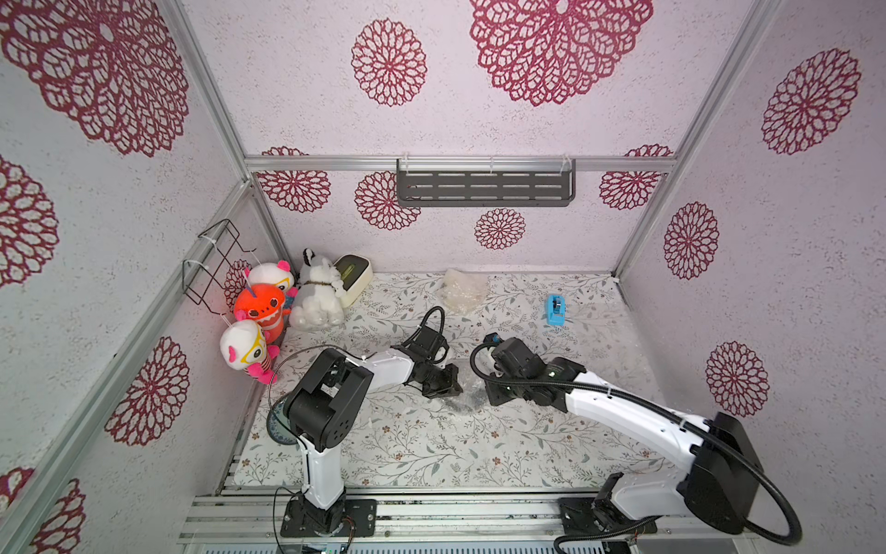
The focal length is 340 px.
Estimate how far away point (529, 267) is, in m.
1.279
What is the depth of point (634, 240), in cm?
115.0
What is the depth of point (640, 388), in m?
0.959
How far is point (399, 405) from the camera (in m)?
0.931
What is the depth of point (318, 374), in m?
0.532
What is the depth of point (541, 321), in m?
1.114
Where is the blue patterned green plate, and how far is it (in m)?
(281, 426), 0.508 m
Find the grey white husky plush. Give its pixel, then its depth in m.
(320, 287), 1.025 m
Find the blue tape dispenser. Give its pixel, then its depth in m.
(556, 305), 1.098 m
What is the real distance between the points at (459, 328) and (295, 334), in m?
0.517
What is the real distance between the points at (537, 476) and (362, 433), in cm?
44.3
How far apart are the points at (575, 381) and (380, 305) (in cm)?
73.9
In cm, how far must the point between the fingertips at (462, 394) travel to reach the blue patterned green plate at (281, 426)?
51.7
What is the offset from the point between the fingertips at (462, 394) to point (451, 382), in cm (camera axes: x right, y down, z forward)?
-3.4, -5.0, -9.2
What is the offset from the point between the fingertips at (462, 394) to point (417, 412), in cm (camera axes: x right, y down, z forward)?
-12.2, 4.8, -1.1
